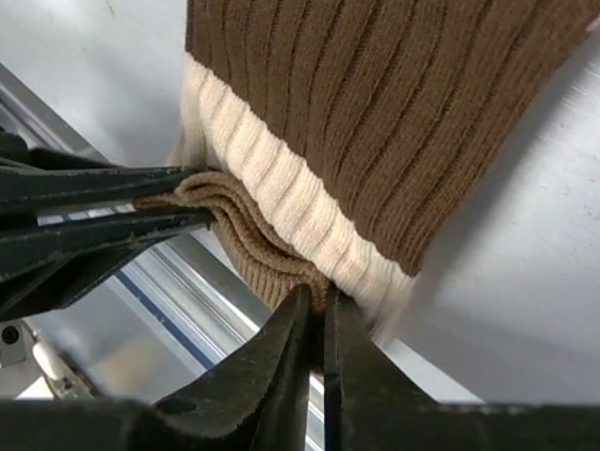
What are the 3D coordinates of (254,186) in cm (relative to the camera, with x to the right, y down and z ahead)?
(-1.1, -0.9, 13.9)

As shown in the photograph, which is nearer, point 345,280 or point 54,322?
point 345,280

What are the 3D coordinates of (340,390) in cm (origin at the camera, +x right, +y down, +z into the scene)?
(0.6, 2.3, 8.1)

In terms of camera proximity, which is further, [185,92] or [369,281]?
[185,92]

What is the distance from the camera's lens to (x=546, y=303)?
0.103m

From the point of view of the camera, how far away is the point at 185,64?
14.1 cm

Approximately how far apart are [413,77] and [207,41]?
5.7 cm

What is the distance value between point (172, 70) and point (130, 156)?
0.069m

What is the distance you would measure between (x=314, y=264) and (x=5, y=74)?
0.230 meters

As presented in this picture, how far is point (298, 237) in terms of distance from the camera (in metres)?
0.134

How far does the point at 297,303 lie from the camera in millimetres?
128

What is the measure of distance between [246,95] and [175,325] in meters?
0.180

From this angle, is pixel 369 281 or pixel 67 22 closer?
pixel 369 281

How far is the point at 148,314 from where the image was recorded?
0.982 feet

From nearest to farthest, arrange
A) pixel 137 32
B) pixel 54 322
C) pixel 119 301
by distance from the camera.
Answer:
pixel 137 32 → pixel 119 301 → pixel 54 322

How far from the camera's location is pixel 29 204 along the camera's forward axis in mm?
145

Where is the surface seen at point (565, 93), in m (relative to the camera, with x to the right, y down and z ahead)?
(0.038, -0.019, 0.080)

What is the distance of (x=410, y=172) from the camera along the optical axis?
0.101 metres

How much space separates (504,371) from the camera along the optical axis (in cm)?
12.2

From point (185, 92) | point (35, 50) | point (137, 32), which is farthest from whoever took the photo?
point (35, 50)

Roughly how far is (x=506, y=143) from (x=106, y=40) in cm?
13.8

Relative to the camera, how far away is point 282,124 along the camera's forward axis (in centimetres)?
12.3
